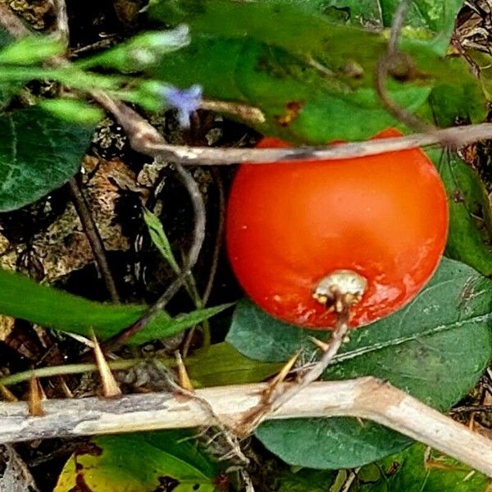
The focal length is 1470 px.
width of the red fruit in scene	29 millimeters
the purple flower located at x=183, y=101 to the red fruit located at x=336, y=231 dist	26 millimeters
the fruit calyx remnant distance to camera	193 millimeters
